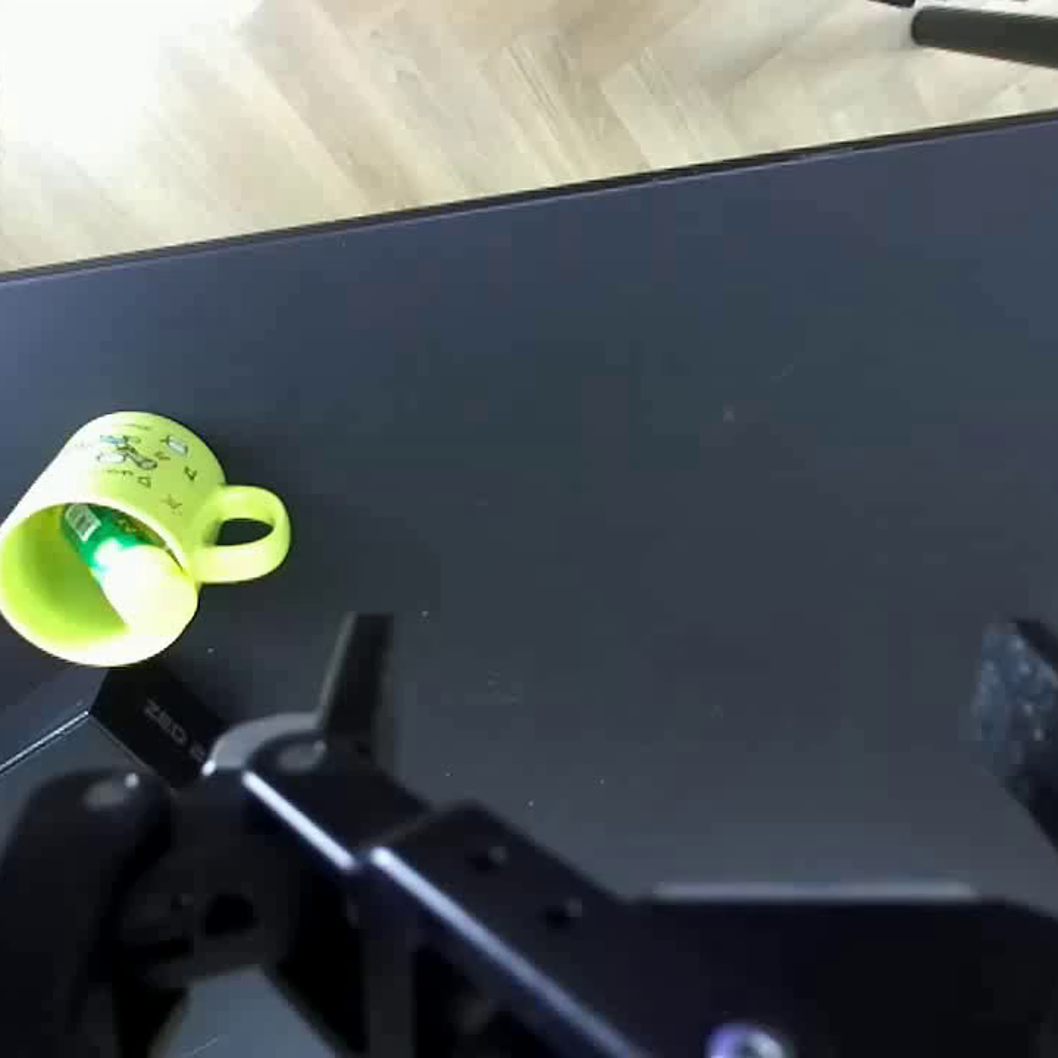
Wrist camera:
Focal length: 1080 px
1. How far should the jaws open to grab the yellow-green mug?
8.7 cm
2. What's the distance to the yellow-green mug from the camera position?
47.7 cm
